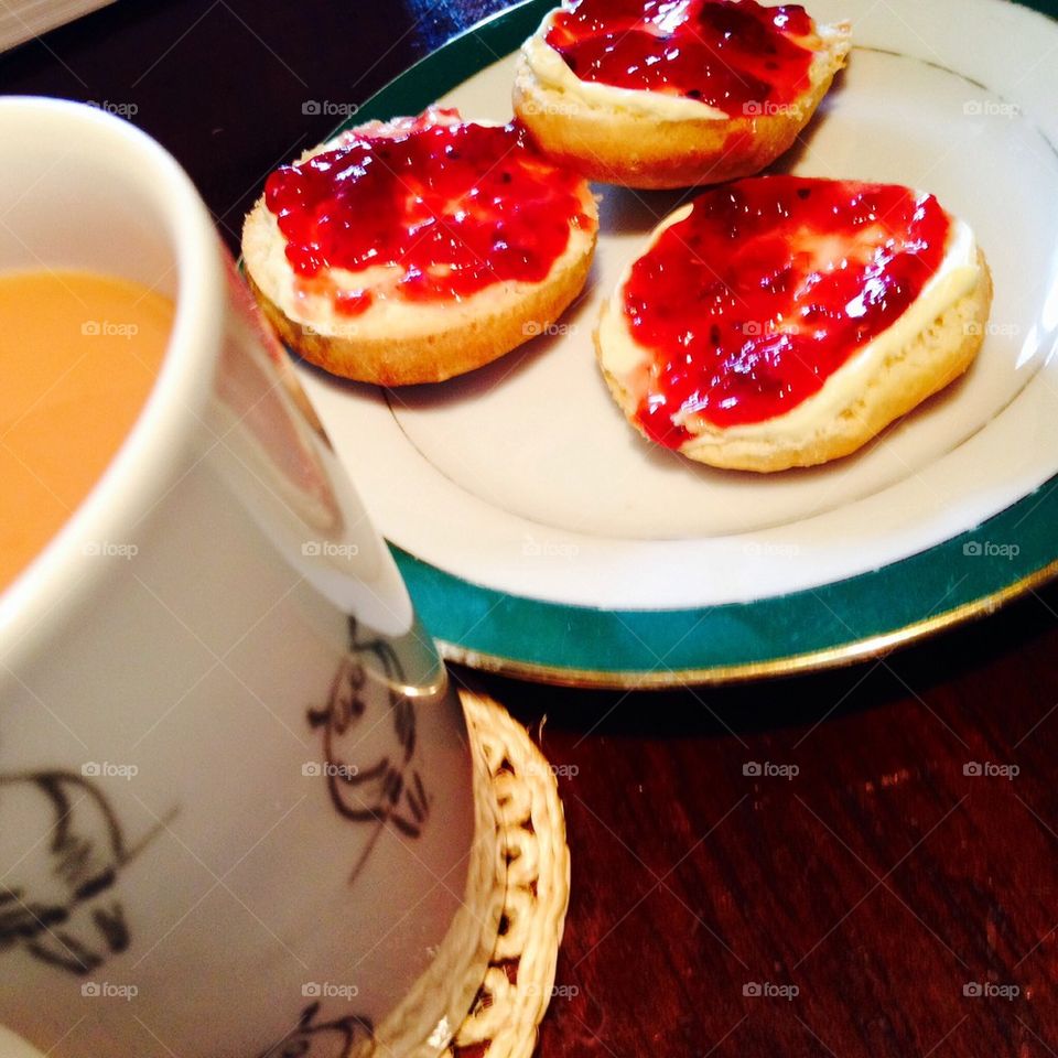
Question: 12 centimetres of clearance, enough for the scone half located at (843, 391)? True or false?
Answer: true

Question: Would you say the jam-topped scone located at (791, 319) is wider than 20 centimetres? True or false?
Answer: false

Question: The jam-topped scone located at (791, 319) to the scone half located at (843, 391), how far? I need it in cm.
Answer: 1.9 centimetres

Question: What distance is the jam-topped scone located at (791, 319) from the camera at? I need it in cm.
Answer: 27.9 centimetres

